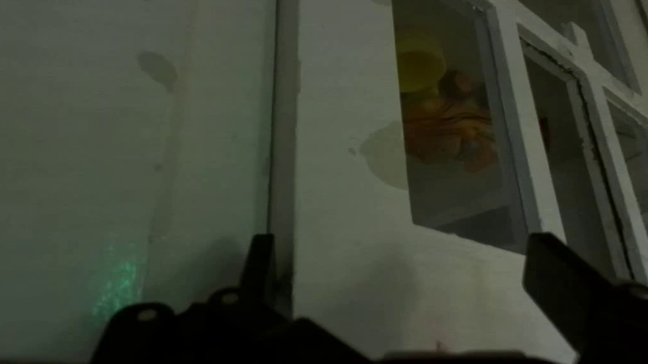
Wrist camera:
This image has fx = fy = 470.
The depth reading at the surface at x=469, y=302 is 8 inches.
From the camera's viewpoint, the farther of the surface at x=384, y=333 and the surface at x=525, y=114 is the surface at x=525, y=114.
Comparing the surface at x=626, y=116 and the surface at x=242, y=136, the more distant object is the surface at x=626, y=116.
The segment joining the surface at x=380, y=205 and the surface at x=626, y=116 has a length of 14 inches.
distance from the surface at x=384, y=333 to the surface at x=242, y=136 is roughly 4 inches
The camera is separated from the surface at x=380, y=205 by 7 inches.
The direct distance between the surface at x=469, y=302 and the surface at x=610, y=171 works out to 9 inches.
